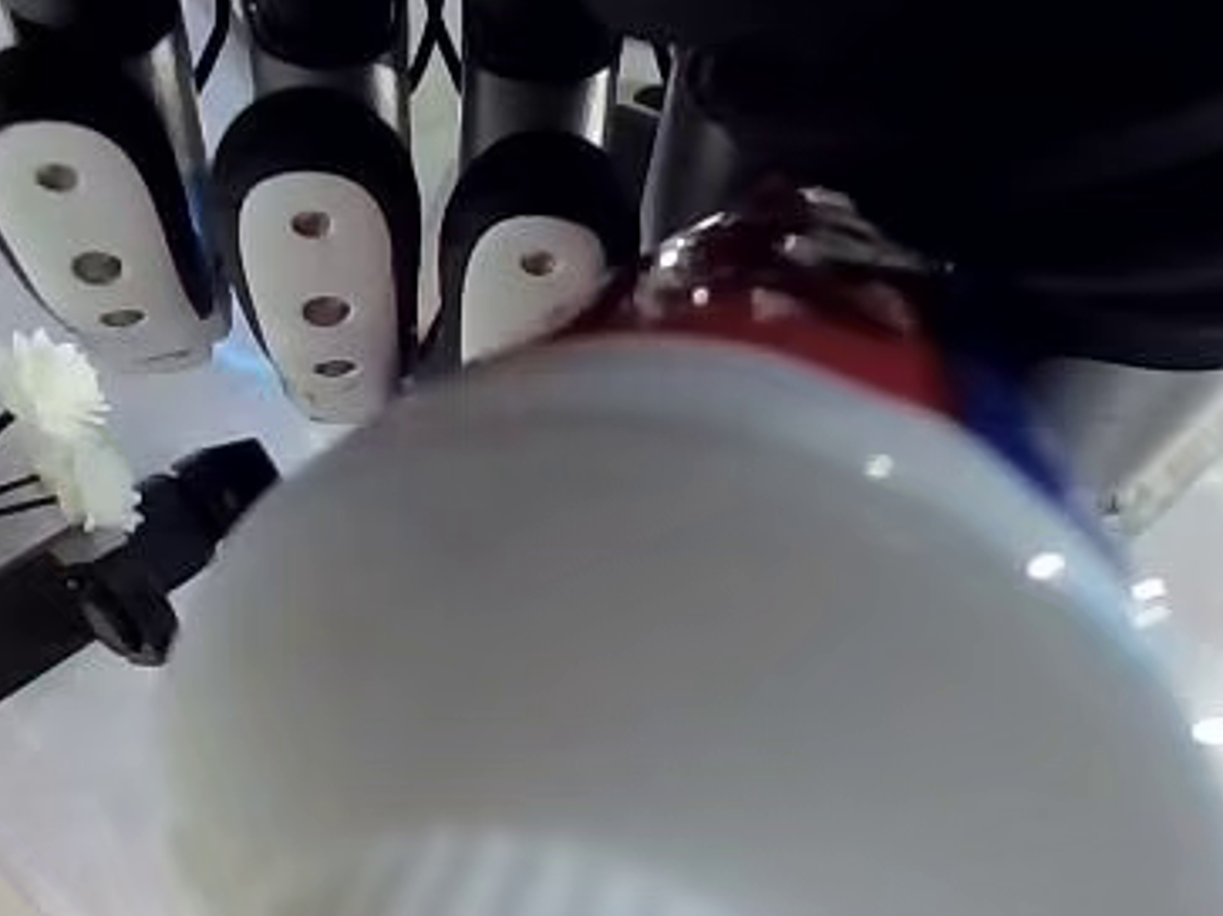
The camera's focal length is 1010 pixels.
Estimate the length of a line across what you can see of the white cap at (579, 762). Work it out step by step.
Physical size ≈ 5.9 cm
Edges: (173, 762), (1217, 762)
Size in pixels = 1217 - 173 = 1044 px
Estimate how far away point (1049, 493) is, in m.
0.053
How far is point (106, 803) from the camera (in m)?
0.438
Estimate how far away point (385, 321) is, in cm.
11.1
